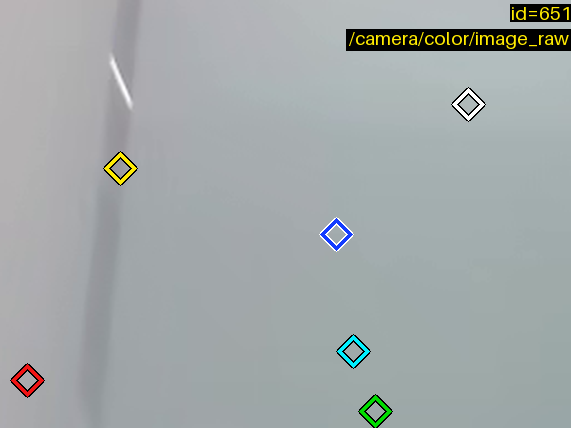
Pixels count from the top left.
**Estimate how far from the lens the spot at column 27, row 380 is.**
roughly 873 millimetres

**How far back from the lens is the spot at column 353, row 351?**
roughly 909 millimetres

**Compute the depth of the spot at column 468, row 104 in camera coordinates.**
roughly 929 millimetres

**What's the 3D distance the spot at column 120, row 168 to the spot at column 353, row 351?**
roughly 220 millimetres

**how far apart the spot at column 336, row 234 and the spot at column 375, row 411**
roughly 126 millimetres

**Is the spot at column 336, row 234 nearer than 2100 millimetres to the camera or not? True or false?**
true

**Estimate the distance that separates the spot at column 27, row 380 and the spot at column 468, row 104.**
roughly 350 millimetres

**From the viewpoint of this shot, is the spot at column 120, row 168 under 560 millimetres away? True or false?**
false

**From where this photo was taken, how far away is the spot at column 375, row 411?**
roughly 897 millimetres

